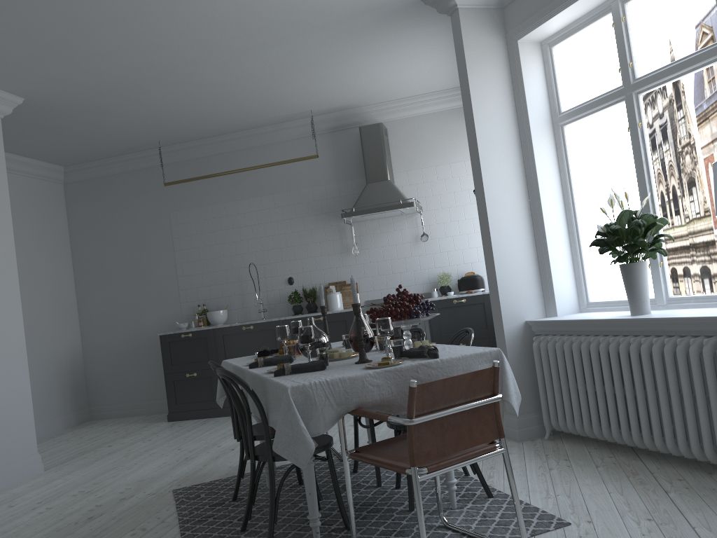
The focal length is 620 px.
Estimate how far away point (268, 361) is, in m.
3.559
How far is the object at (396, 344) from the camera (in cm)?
372.0
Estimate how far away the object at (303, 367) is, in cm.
303.0
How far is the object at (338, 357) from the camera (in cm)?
349.2
